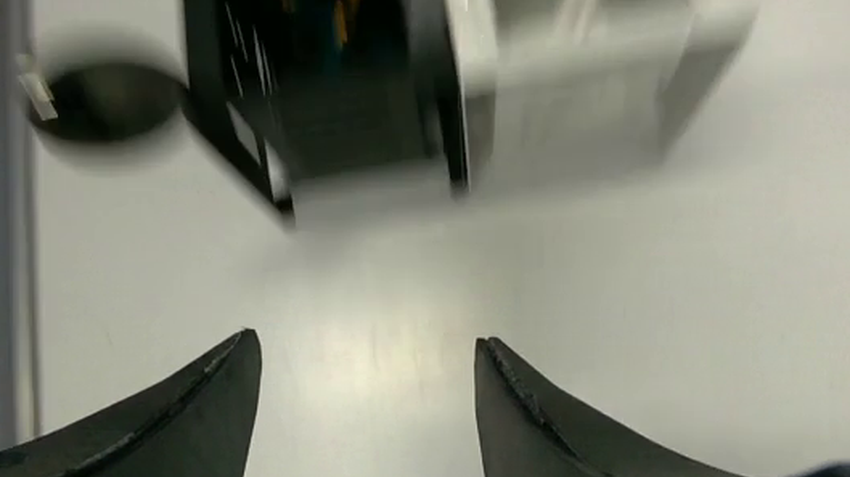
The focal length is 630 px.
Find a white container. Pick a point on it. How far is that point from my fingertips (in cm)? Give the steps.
Where the fingertips would meet: at (364, 347), depth: about 14.9 cm
White container: at (590, 39), depth: about 24.5 cm
Ahead = object depth - fingertip depth = 24.5 - 14.9 = 9.6 cm
Right of the fingertips: about 8.4 cm
Down from the fingertips: about -10.9 cm
Straight-line distance = sqrt(ahead^2 + right^2 + down^2) = sqrt(9.6^2 + 8.4^2 + (-10.9)^2) = 16.8 cm
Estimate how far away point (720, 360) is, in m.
0.33
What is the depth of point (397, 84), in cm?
25.1
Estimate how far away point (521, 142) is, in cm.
29.1
